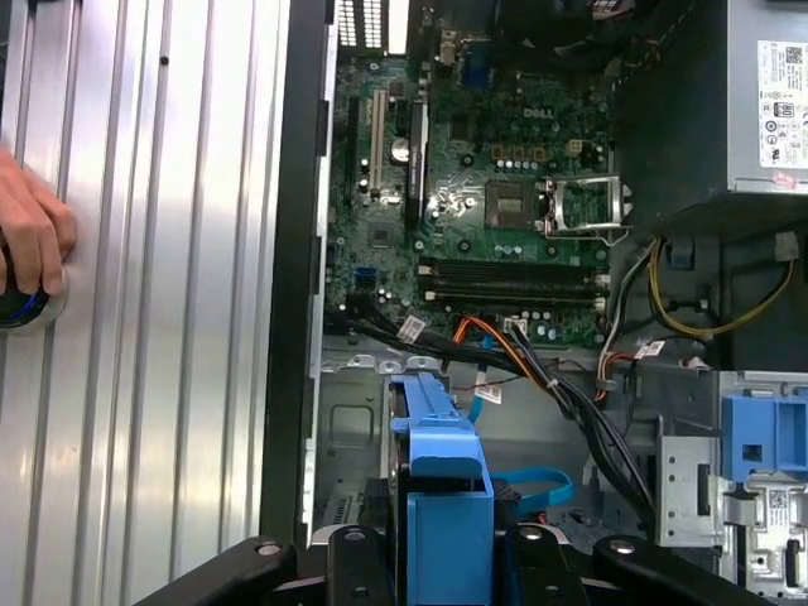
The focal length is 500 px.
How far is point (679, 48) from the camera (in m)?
0.347
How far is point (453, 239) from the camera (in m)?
0.427
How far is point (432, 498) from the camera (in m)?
0.120
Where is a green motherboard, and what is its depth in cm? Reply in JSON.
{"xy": [475, 255], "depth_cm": 42.7}
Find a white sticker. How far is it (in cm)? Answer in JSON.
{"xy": [780, 59], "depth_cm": 29.7}
